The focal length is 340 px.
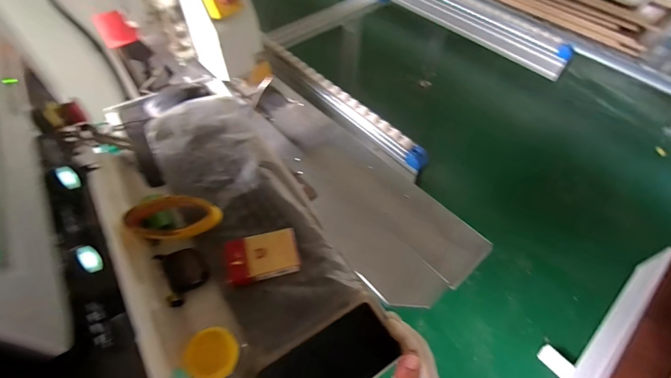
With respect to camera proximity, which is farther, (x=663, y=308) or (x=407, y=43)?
(x=407, y=43)

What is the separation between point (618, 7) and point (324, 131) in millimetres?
2187

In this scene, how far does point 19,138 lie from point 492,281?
1.603 meters

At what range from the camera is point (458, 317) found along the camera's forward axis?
1443 millimetres

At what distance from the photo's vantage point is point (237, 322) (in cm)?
42.5

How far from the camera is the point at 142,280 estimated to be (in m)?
0.423

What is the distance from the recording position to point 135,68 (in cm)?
124.7

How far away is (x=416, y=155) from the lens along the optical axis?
0.827 meters

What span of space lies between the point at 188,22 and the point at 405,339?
0.871 m

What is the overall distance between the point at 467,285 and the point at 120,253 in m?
1.434

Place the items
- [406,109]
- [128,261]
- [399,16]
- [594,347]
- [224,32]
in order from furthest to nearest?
[406,109] → [399,16] → [594,347] → [224,32] → [128,261]

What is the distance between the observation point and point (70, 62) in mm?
819

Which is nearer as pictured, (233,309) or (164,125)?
(233,309)

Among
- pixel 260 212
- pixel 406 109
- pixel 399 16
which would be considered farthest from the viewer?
pixel 406 109

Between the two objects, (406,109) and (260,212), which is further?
(406,109)

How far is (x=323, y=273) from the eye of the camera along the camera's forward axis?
45.2cm

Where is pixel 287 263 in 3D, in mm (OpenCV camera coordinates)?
(-62, 96, 440)

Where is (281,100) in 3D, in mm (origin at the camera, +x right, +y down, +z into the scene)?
(-147, -241, 928)

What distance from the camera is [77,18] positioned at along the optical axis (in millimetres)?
835

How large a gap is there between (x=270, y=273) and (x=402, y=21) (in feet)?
6.417

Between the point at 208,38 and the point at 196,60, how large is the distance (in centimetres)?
6.7

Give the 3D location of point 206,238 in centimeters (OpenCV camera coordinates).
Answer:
(-18.3, 7.0, 48.4)

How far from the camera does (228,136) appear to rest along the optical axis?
591mm
